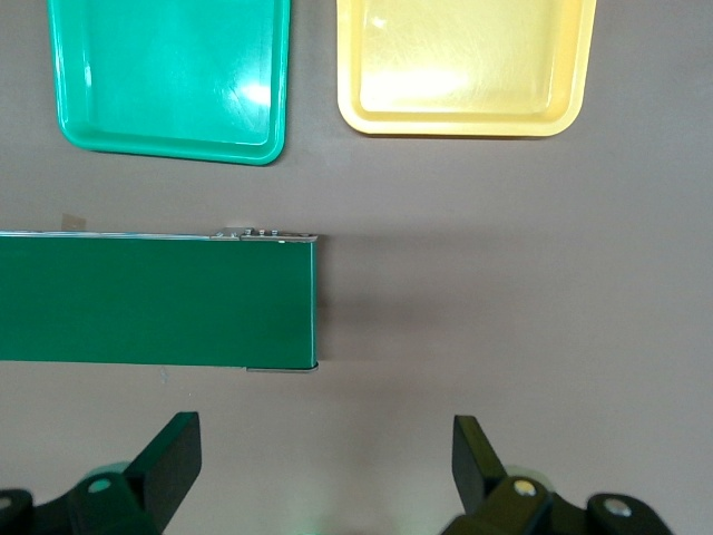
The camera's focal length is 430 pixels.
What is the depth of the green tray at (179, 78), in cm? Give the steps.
Real span ≈ 25.3 cm
Edge pixels: (55, 82), (285, 82)
Span in the image = 285 − 55 = 230 px
Depth = focal length × real span ÷ span in the image = 430 × 25.3 ÷ 230 = 47.3 cm
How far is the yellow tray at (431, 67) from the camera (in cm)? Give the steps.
Real span ≈ 26.5 cm
Edge pixels: (338, 67), (586, 67)
Span in the image = 586 − 338 = 248 px
Depth = focal length × real span ÷ span in the image = 430 × 26.5 ÷ 248 = 45.9 cm
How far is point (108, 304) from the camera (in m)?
0.48
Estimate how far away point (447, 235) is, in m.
0.53
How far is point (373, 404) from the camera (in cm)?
58.8
